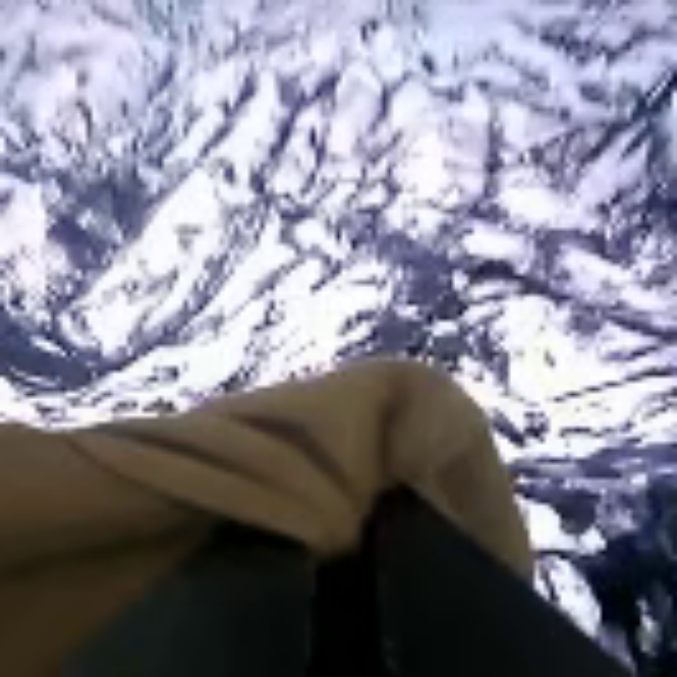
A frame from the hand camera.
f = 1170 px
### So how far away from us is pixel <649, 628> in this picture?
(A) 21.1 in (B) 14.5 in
A

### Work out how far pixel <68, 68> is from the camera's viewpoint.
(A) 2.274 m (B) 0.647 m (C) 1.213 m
B

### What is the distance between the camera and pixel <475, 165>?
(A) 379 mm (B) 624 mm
B

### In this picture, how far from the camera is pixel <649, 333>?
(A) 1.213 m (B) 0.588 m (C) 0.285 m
B

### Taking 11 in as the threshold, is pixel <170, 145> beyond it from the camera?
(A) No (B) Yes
B

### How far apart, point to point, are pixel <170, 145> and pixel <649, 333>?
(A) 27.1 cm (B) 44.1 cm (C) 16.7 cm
A

